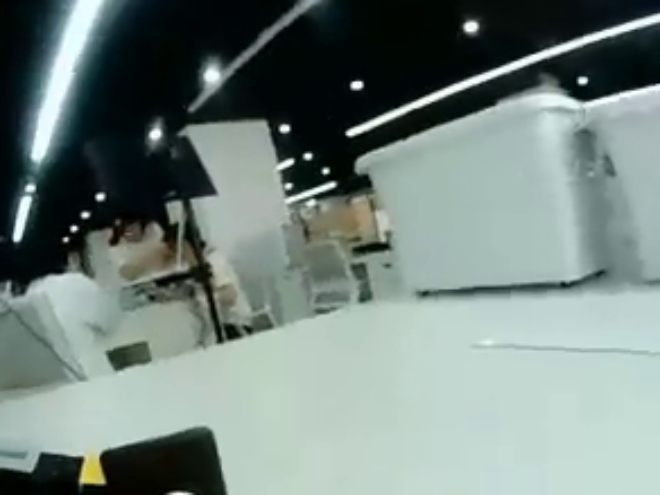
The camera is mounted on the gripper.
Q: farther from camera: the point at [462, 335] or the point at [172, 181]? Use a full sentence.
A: As for the point at [462, 335] and the point at [172, 181], the farther away is the point at [172, 181].
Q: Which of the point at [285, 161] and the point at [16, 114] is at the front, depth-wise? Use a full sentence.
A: In the comparison between the point at [285, 161] and the point at [16, 114], the closer to the camera is the point at [16, 114].
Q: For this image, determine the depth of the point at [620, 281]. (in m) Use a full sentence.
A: From where the picture was taken, the point at [620, 281] is about 0.6 m away.
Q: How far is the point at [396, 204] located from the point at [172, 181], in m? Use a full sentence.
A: The distance separating the point at [396, 204] and the point at [172, 181] is roughly 1.4 m.
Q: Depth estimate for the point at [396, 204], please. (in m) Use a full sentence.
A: From where the picture was taken, the point at [396, 204] is about 0.9 m away.
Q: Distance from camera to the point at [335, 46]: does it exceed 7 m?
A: No
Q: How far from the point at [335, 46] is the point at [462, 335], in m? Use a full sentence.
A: As the crow flies, the point at [462, 335] to the point at [335, 46] is 4.3 m.
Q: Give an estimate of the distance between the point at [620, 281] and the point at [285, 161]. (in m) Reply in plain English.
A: Straight-line distance, the point at [620, 281] to the point at [285, 161]: 5.0 m.
